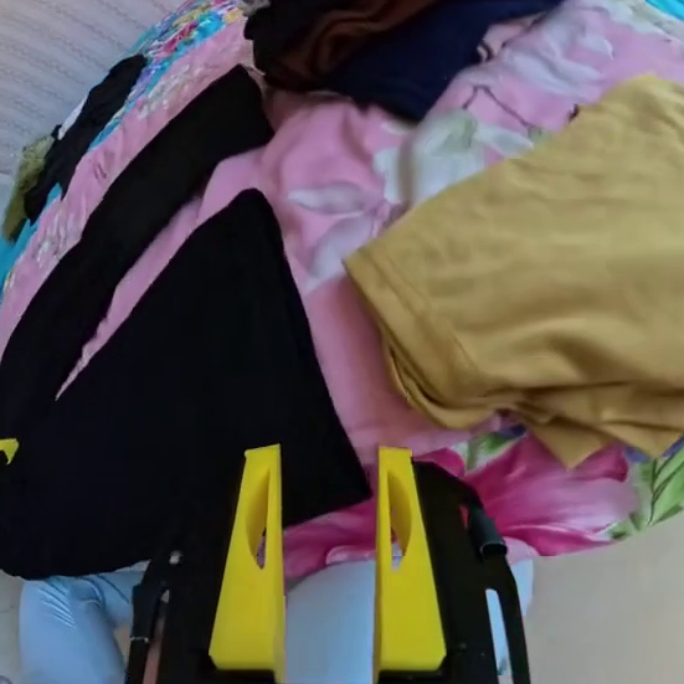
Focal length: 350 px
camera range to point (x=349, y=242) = 225 mm
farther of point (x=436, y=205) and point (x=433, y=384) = point (x=436, y=205)
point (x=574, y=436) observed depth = 148 mm
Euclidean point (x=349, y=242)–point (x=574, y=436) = 170 mm
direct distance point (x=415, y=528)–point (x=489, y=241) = 140 mm
